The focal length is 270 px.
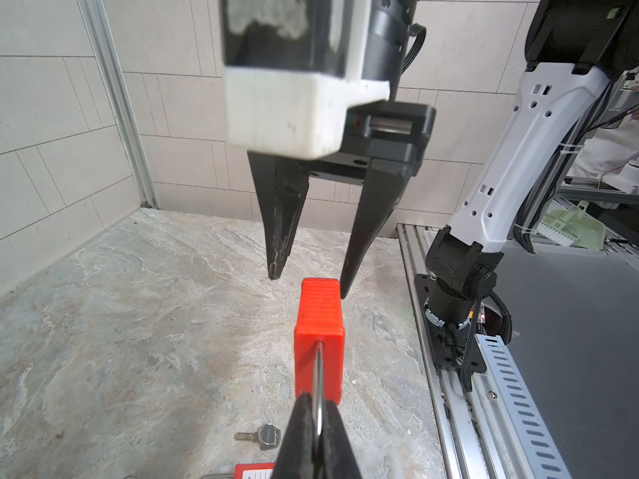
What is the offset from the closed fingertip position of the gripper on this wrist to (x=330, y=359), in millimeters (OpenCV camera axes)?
(9, -10, 17)

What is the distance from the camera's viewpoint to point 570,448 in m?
0.313

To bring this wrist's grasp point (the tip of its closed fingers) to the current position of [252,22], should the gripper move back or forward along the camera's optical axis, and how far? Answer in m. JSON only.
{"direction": "back", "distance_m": 0.022}

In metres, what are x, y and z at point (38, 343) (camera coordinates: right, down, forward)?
(-0.423, 0.146, 0.376)

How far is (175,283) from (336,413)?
1.676ft

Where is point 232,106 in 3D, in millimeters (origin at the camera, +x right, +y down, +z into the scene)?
(-26, -36, 79)

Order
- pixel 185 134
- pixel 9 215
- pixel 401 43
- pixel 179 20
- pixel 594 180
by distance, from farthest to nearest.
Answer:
pixel 594 180 > pixel 185 134 > pixel 179 20 > pixel 9 215 > pixel 401 43

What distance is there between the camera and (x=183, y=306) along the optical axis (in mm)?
455

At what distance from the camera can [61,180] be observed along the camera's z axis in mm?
557

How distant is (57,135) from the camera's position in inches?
21.38

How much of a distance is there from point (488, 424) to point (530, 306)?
0.892ft

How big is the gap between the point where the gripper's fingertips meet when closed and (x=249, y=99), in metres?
0.095

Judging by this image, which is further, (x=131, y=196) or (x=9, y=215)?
(x=131, y=196)

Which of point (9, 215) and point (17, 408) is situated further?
point (9, 215)

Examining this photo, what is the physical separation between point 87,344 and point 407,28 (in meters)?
0.525

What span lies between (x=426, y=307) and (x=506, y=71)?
0.476 m

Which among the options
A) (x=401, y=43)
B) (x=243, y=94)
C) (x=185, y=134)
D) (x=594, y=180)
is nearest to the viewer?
(x=243, y=94)

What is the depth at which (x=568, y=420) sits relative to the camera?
0.339 meters

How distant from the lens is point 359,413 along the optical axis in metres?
0.330

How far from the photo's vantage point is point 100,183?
2.117ft

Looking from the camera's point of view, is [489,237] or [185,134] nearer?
[489,237]

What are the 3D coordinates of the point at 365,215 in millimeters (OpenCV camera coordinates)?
(24, -11, 147)

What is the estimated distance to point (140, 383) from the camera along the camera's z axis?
1.112 ft

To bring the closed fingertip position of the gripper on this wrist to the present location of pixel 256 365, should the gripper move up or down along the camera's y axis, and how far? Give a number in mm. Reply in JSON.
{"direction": "down", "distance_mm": 114}

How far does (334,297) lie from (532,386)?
414 mm

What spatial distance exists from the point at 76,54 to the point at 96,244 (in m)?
0.380

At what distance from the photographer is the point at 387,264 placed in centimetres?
59.3
